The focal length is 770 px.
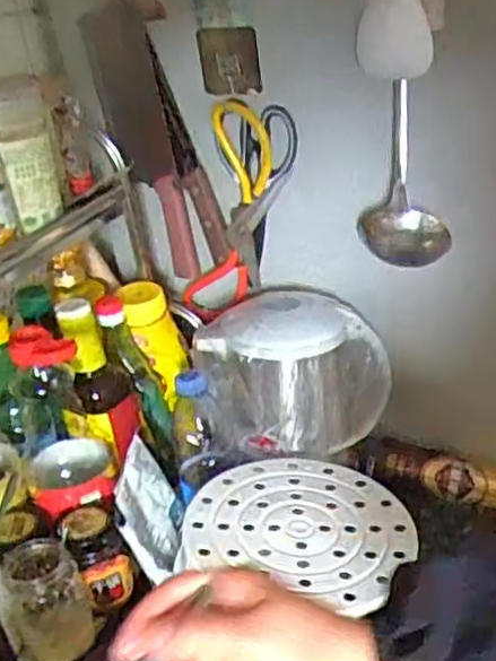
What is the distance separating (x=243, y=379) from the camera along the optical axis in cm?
80.6

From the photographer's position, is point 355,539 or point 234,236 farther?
point 234,236

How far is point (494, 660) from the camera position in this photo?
0.323 metres

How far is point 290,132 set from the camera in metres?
0.858

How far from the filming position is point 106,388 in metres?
0.810

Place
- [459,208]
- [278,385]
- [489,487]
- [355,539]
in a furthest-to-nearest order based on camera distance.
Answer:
[459,208]
[489,487]
[278,385]
[355,539]

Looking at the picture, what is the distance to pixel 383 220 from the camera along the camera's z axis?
2.686ft

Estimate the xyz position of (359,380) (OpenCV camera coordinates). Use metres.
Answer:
(0.125, 0.056, 0.853)

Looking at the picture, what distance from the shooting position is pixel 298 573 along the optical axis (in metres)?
0.655

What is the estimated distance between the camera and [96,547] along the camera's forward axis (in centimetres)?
70.5

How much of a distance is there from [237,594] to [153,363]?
510 millimetres

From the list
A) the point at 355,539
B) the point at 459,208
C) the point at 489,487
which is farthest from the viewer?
the point at 459,208

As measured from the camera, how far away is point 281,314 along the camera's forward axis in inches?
32.32

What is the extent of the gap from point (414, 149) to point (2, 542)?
25.76 inches

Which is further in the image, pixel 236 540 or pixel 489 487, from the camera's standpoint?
pixel 489 487

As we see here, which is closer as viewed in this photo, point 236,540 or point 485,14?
point 236,540

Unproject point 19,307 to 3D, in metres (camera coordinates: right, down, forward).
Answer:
(-0.239, -0.023, 0.812)

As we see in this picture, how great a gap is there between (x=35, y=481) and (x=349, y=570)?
0.319 metres

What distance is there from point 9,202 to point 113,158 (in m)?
0.179

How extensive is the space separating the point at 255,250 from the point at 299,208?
7.2 centimetres

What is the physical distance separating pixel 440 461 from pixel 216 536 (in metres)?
0.336

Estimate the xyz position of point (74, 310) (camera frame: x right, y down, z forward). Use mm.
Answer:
(-174, -20, 773)

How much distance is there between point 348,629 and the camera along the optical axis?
35.9cm
